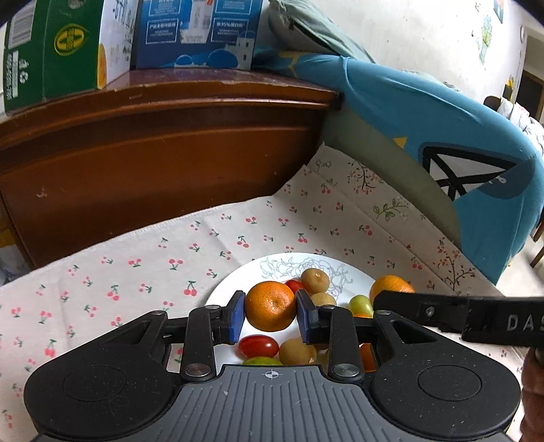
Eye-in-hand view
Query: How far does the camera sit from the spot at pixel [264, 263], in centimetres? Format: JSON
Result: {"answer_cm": 25.5}
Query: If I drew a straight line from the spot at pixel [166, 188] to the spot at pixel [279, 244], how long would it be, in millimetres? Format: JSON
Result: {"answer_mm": 155}
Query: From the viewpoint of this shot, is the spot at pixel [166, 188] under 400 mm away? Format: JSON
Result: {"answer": true}
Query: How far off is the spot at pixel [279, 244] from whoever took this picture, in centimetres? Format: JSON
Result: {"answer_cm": 30.1}
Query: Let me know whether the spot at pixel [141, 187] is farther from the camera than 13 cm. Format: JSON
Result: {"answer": true}
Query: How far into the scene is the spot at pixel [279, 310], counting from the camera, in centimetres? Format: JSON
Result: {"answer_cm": 13.1}
